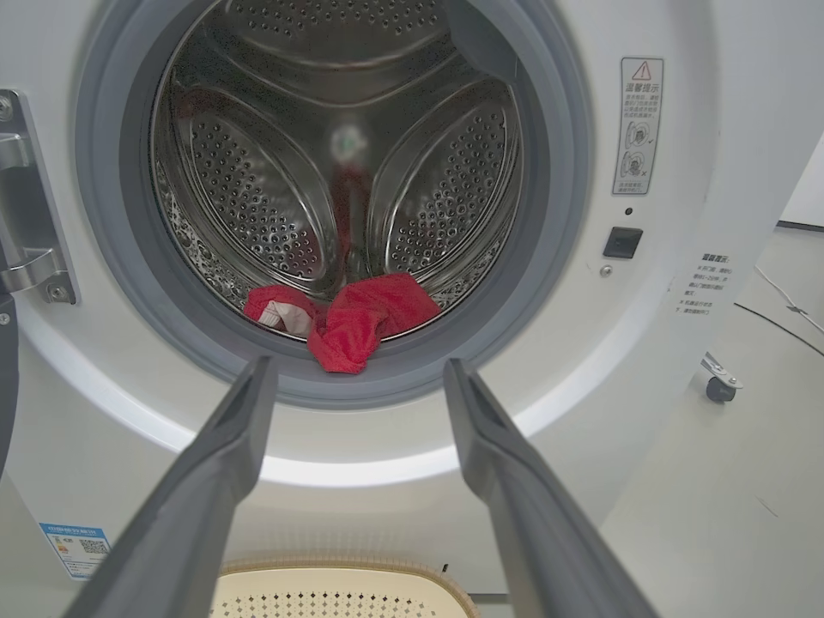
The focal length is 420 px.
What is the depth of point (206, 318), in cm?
29.4
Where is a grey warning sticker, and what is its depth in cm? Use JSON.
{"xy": [644, 69], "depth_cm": 20.0}
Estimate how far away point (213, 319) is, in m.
0.297
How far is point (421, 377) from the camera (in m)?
0.310
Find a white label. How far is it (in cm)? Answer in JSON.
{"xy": [79, 542], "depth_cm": 40.6}
